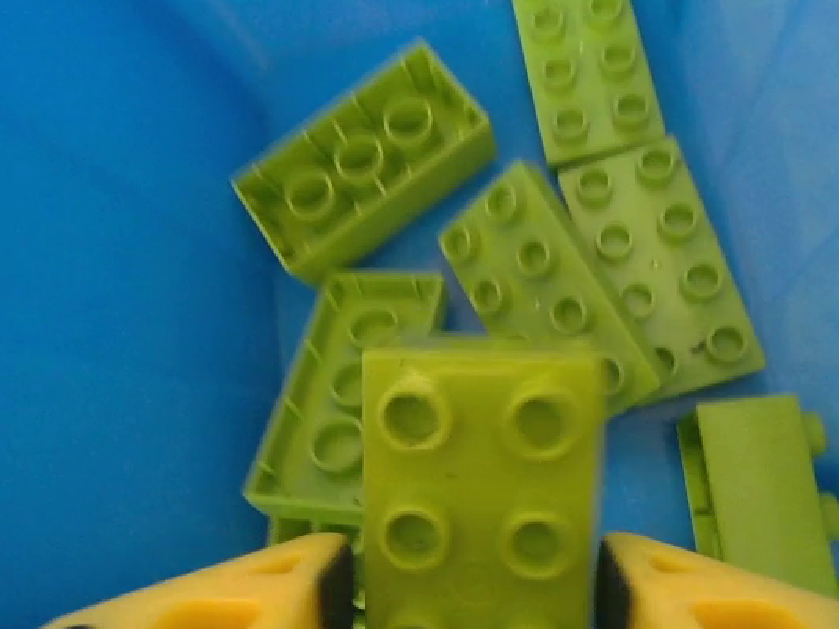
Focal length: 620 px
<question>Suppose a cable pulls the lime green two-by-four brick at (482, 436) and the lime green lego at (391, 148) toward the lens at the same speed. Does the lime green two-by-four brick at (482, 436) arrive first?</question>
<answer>Yes</answer>
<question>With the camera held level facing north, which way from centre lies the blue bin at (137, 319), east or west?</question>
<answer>West</answer>
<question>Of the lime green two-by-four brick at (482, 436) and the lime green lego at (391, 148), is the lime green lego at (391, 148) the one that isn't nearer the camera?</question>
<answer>Yes</answer>
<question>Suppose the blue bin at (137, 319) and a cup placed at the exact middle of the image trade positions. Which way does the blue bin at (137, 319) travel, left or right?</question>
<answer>Right</answer>
